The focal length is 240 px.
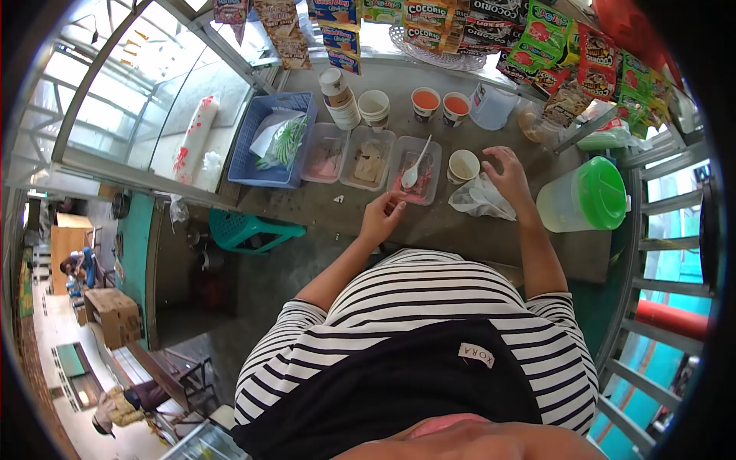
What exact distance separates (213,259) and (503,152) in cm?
197.1

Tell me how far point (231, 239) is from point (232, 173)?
0.638 metres

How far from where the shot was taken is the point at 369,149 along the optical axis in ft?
2.030

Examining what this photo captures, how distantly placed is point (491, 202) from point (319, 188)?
1.536ft

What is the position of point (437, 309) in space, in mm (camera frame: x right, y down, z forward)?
(81, 76, 228)

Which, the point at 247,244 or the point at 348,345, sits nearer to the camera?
the point at 348,345

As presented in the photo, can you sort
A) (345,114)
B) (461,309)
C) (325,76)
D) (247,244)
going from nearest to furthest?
(461,309), (325,76), (345,114), (247,244)

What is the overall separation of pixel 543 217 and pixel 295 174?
2.309ft

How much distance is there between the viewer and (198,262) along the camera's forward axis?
1.588 meters

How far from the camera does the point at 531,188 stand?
1.896 ft

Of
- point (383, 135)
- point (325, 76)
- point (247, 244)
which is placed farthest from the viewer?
point (247, 244)

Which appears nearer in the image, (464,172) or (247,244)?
(464,172)

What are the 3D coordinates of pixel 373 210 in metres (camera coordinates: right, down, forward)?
(0.031, -0.056, 0.494)

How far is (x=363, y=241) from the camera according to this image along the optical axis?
1.581 feet

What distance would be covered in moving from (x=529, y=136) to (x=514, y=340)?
2.105 feet

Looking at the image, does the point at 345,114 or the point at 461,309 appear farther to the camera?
the point at 345,114

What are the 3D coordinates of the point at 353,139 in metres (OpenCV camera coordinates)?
(-0.015, -0.270, 0.616)

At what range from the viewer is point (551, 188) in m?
0.477

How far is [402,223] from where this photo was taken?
59.9 cm

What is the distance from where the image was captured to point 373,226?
1.598 feet

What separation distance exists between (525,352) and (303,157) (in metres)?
0.647

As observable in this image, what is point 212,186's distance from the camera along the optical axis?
0.570 metres

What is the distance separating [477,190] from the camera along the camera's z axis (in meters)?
0.555
